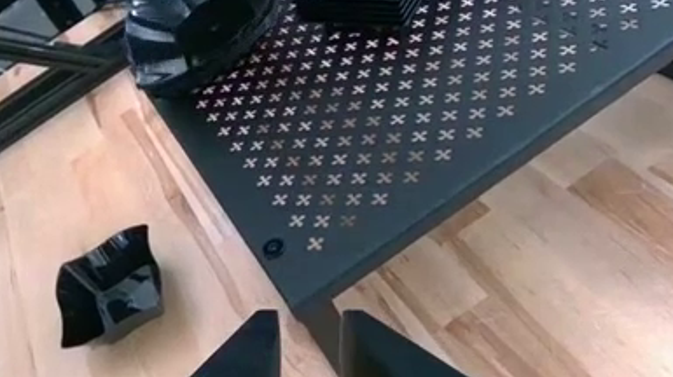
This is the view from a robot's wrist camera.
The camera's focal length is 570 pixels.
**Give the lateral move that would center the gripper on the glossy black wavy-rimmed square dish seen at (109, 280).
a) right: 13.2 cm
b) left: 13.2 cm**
b

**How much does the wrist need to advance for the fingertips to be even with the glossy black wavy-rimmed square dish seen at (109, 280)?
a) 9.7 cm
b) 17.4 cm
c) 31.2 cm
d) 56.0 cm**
c

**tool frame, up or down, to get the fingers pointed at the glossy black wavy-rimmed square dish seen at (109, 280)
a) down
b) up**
a

